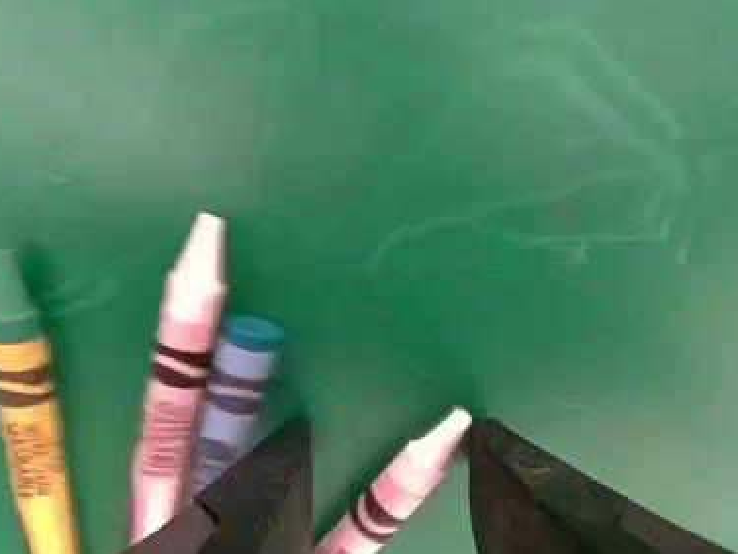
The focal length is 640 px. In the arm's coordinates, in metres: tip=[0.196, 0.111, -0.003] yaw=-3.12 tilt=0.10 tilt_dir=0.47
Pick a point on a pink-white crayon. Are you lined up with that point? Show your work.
Pink-white crayon: pixel (382, 517)
Spot straight below the gripper: (407, 455)
Offset right in the picture ≈ -0.004 m
Offset up in the picture ≈ -0.011 m
Picture right, in the arm's axes = (cos(yaw), sin(yaw)) = (cos(-3.12), sin(-3.12)) = (-1.000, -0.022)
Picture up, in the arm's axes = (-sin(yaw), cos(yaw)) = (0.022, -1.000)
Move = offset right × picture right + offset up × picture up = -0.004 × (-1.000, -0.022) + (-0.011) × (0.022, -1.000) = (0.004, 0.011) m
New position = tip + move = (0.196, 0.111) + (0.004, 0.011) = (0.200, 0.122) m
Distance to move = √(0.004² + 0.011²) = 0.012 m
Lined up (within 0.02 m)? 0.012 < 0.02, so yes
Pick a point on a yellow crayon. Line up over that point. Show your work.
Yellow crayon: pixel (26, 433)
Spot straight below the gripper: (407, 455)
Offset right in the picture ≈ -0.063 m
Offset up in the picture ≈ 0.006 m
Picture right, in the arm's axes = (cos(yaw), sin(yaw)) = (cos(-3.12), sin(-3.12)) = (-1.000, -0.022)
Picture up, in the arm's axes = (-sin(yaw), cos(yaw)) = (0.022, -1.000)
Move = offset right × picture right + offset up × picture up = -0.063 × (-1.000, -0.022) + 0.006 × (0.022, -1.000) = (0.063, -0.005) m
New position = tip + move = (0.196, 0.111) + (0.063, -0.005) = (0.259, 0.106) m
Distance to move = √(0.063² + (-0.005)²) = 0.063 m
Lined up to begin with (within 0.02 m)? 0.063 ≥ 0.02, so no
